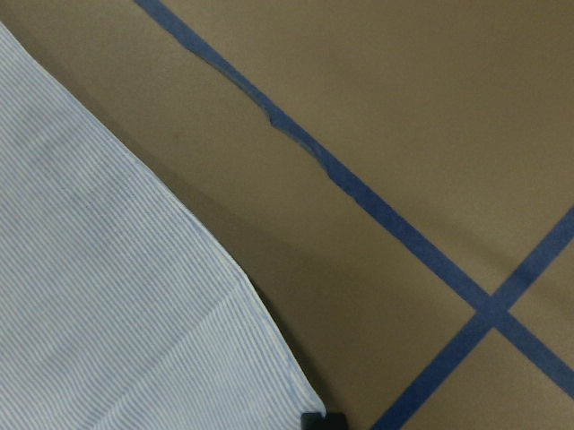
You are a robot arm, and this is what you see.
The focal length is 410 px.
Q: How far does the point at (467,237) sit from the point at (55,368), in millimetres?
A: 213 millimetres
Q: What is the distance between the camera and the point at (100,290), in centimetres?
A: 20.8 centimetres
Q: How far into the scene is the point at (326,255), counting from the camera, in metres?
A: 0.208 metres
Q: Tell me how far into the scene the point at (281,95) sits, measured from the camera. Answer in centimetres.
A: 21.9 centimetres
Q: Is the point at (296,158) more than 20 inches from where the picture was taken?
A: No
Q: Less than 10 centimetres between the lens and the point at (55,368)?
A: No
